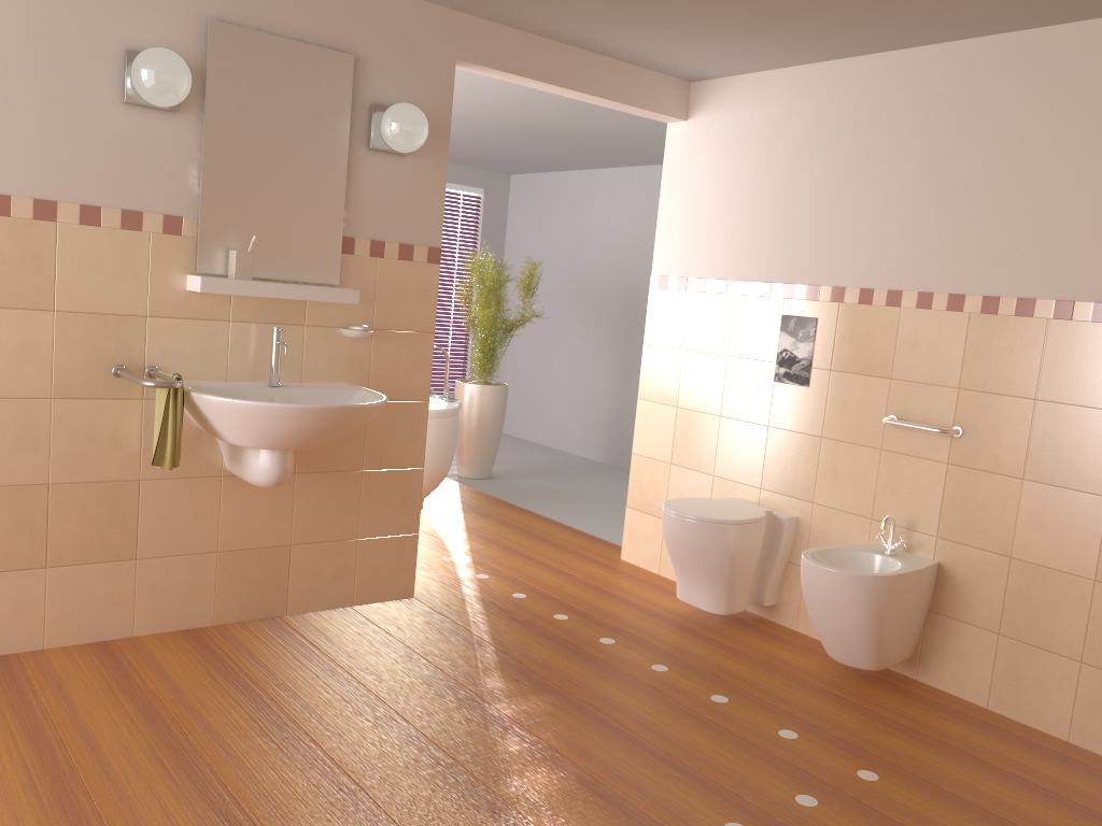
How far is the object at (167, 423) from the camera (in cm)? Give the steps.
Opposite edges: (171, 388), (165, 469)
Real size: about 25.3 cm
Apparent size = sqrt((171 - 165)^2 + (469 - 388)^2) = 81 px
Focal length: about 950 px
Distance from the camera = focal length * real size / apparent size = 950 * 25.3 / 81 = 296.7 cm
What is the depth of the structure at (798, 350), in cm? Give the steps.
Opposite edges: (799, 315), (790, 384)
Real size: about 28.0 cm
Apparent size = sqrt((799 - 790)^2 + (384 - 315)^2) = 70 px
Distance from the camera = focal length * real size / apparent size = 950 * 28.0 / 70 = 380.0 cm
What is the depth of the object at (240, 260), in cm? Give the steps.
Opposite edges: (255, 234), (250, 280)
Real size: about 15.0 cm
Apparent size = sqrt((255 - 250)^2 + (280 - 234)^2) = 46 px
Distance from the camera = focal length * real size / apparent size = 950 * 15.0 / 46 = 309.8 cm
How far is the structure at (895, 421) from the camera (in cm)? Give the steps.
Opposite edges: (883, 418), (962, 432)
Real size: about 28.7 cm
Apparent size = sqrt((962 - 883)^2 + (432 - 418)^2) = 80 px
Distance from the camera = focal length * real size / apparent size = 950 * 28.7 / 80 = 340.8 cm
